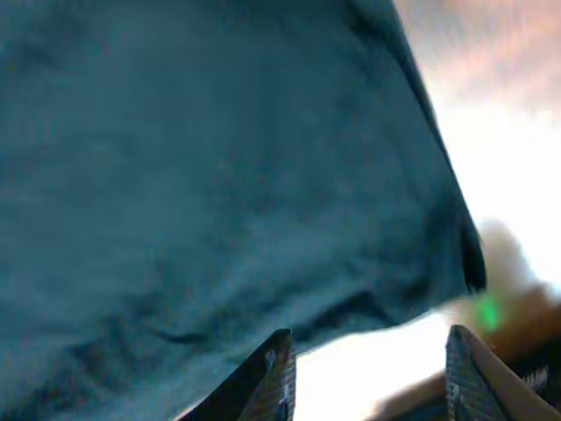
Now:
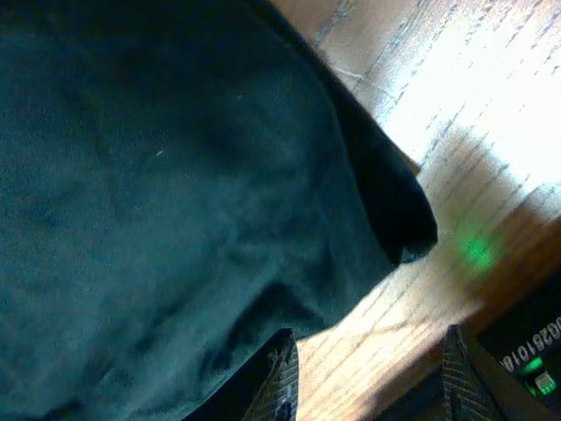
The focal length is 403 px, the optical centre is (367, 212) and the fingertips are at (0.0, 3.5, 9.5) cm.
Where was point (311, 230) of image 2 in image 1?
[412, 261]
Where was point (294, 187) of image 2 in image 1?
[413, 232]
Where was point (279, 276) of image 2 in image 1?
[371, 286]
